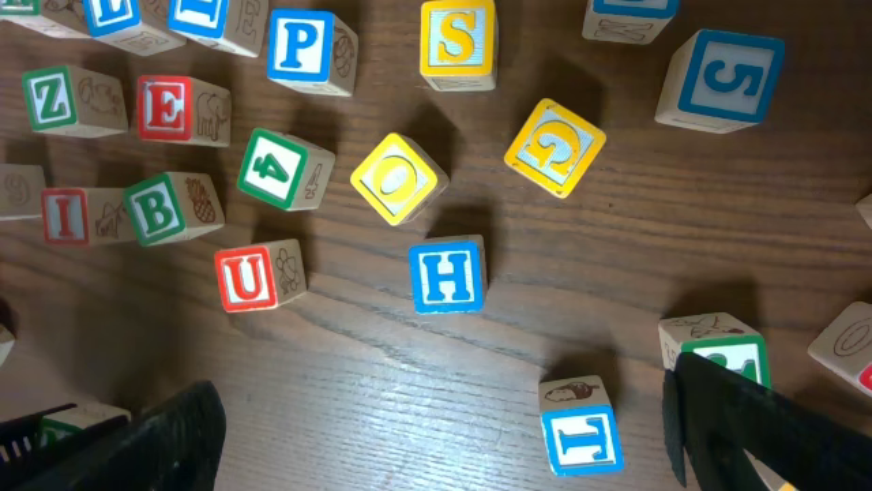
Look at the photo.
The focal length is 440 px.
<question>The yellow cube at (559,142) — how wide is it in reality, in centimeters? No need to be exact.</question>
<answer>It measures about 3 centimeters.</answer>
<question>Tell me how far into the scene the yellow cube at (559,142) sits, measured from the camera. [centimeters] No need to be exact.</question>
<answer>Close to 18 centimeters.</answer>
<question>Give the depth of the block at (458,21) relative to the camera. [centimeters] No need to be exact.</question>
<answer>That's 18 centimeters.</answer>
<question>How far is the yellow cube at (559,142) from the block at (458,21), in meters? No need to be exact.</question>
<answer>0.06 meters</answer>
